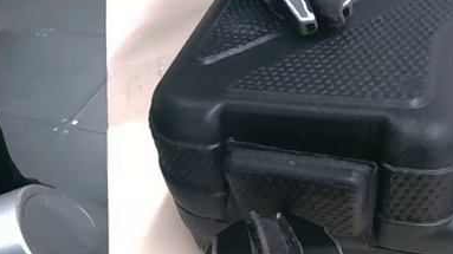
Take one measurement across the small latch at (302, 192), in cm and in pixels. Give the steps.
Actual span ≈ 3.1 cm
Edge pixels: (228, 181), (374, 204)
Apparent span = √((374 − 228)² + (204 − 181)²) = 148 px
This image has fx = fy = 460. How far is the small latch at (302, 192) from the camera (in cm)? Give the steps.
Distance from the camera = focal length × actual span ÷ apparent span = 460 × 3.1 ÷ 148 = 9.6 cm
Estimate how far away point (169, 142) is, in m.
0.105
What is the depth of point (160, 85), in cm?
10.7
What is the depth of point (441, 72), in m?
0.087
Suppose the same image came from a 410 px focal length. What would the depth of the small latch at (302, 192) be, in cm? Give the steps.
Distance from the camera = focal length × actual span ÷ apparent span = 410 × 3.1 ÷ 148 = 8.6 cm
